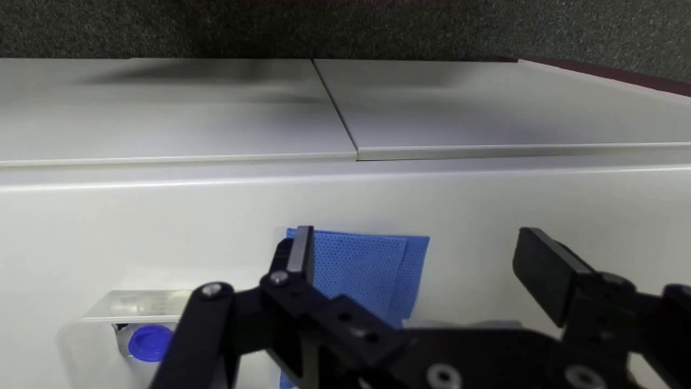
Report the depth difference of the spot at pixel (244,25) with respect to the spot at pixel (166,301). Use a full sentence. Seen from the camera, the spot at pixel (244,25) lies further off than the spot at pixel (166,301) by about 60.6 centimetres.
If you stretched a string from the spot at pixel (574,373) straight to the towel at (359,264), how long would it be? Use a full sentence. In the real scene, the spot at pixel (574,373) and the towel at (359,264) are separated by 28.7 centimetres, point to point.
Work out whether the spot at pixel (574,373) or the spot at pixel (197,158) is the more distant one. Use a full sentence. Given the spot at pixel (574,373) and the spot at pixel (197,158), the farther one from the lens is the spot at pixel (197,158).
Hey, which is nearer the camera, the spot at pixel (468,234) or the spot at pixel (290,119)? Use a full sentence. When the spot at pixel (468,234) and the spot at pixel (290,119) are compared by distance to the camera, the closer is the spot at pixel (468,234).
